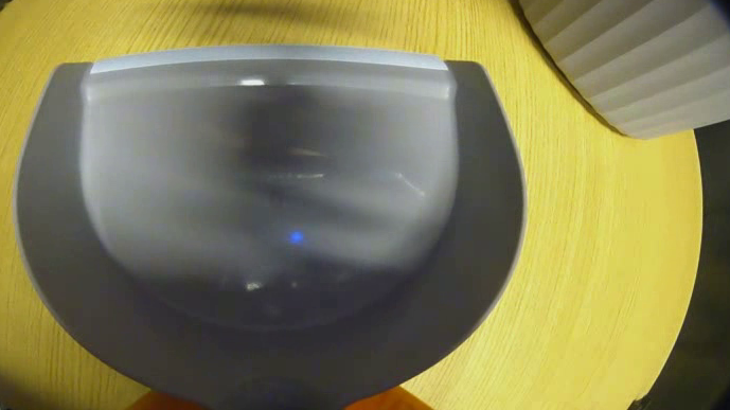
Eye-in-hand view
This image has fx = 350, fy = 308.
Find the distance between the spot at (544,314) and the grey dustpan at (269,199). Report lengths in meters. Digits only. -> 0.175
the spot at (156,136) or the spot at (449,68) nearer to camera -> spot at (156,136)
Tell me how far into the scene the grey dustpan at (269,199) sits, measured from the camera. Report lengths in meters. Digits only. -> 0.142
Which of the two, the spot at (162,157) or the spot at (465,87), is further from the camera? -> spot at (465,87)
Checking: how far is the spot at (255,107) from my camera right now in meters? Digits only. -> 0.145
What is the distance between the camera and the spot at (396,91) in meters? Digits only. -> 0.161
